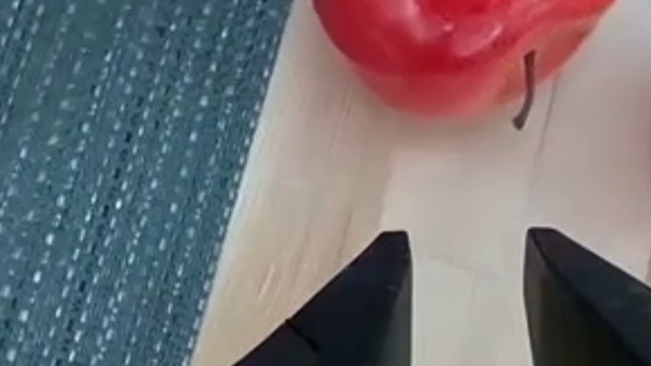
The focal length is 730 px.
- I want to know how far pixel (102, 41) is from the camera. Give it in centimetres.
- Maybe 21.3 cm.
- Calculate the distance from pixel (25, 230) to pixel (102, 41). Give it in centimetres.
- It comes to 5.6 cm.
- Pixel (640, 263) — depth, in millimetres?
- Estimated at 224 mm.
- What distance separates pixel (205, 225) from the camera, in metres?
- Close to 0.212 m.
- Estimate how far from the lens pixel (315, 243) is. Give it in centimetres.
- It's roughly 21.5 cm from the lens.
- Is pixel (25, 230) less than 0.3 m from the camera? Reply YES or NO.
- YES.
